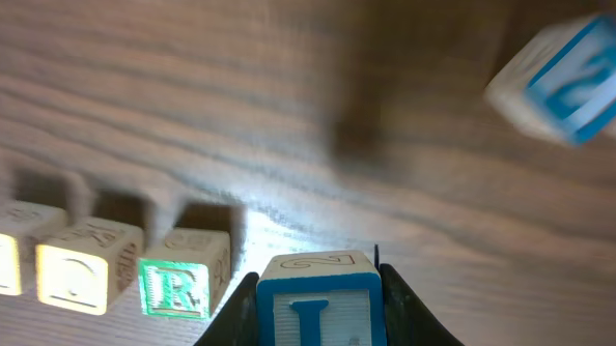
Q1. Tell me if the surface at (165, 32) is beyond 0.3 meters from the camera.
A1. No

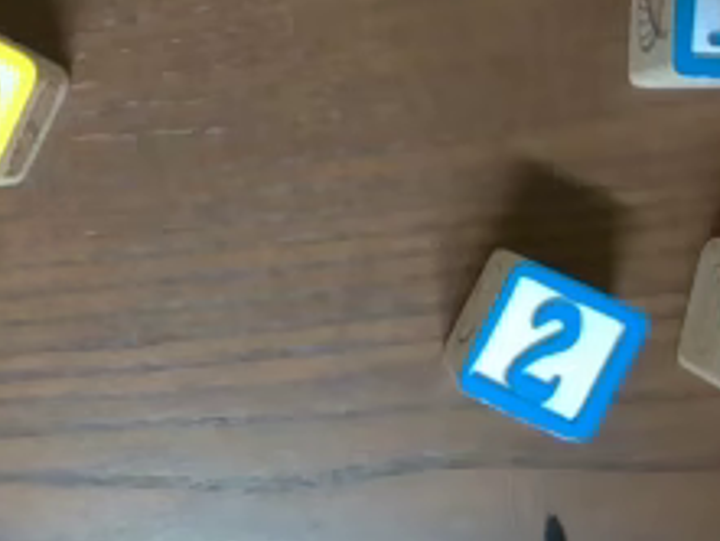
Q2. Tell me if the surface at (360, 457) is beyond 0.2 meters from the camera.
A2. Yes

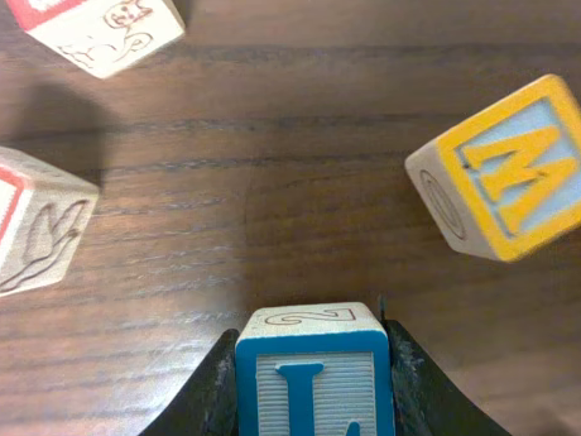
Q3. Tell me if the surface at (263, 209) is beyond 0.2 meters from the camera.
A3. No

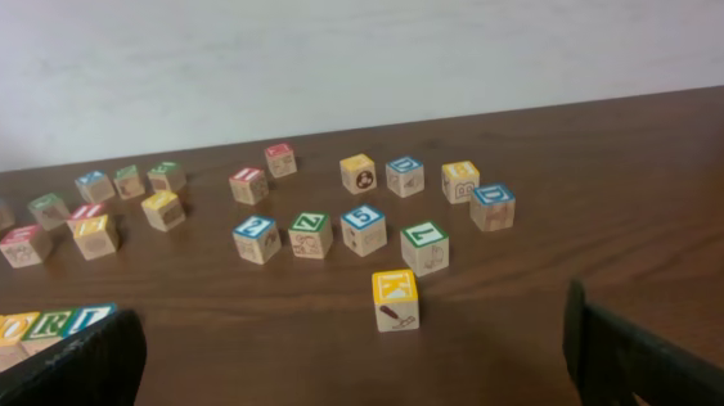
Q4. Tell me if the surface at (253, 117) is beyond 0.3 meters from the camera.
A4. Yes

